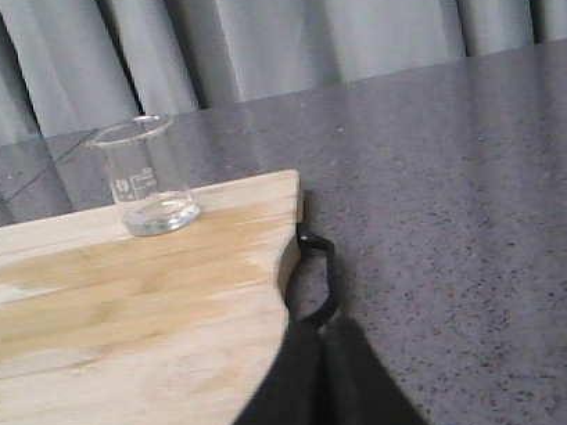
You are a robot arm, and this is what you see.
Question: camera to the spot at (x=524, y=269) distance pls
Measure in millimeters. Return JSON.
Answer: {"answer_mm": 307}

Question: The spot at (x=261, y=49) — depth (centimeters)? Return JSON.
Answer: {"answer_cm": 72.8}

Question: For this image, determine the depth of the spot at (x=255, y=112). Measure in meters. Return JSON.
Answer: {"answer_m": 0.693}

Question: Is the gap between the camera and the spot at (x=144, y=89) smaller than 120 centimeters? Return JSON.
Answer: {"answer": true}

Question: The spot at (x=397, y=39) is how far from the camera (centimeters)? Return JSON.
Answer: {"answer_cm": 71.1}

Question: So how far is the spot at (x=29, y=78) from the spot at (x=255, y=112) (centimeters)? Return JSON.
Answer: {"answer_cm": 27.0}

